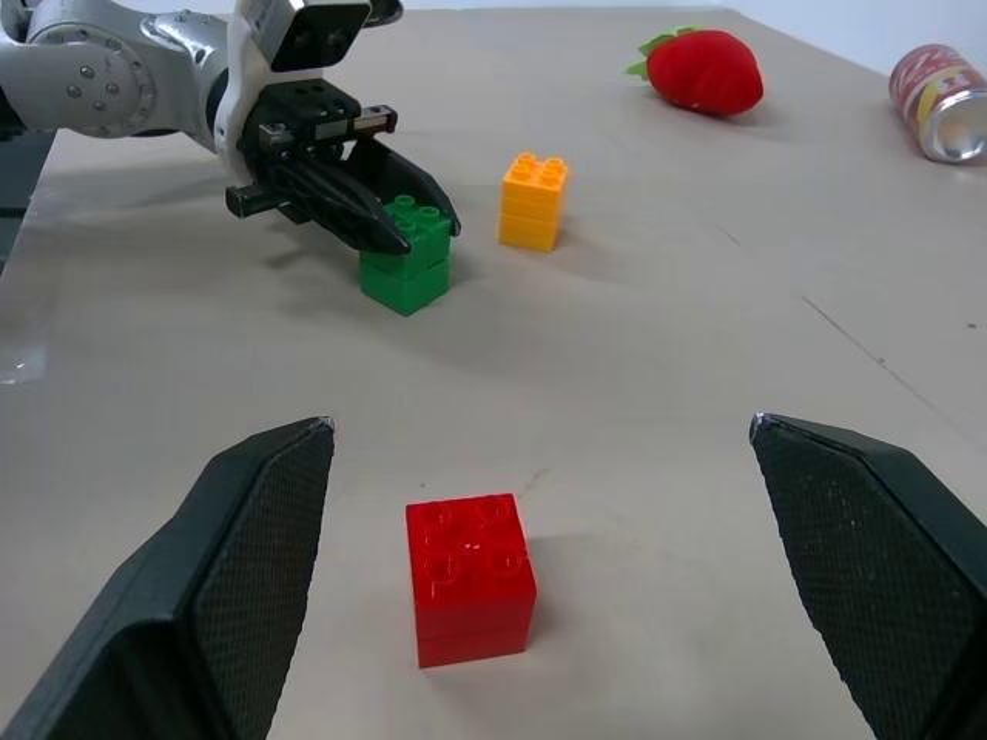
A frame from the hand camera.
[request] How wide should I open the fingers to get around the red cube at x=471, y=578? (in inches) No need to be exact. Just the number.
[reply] 1
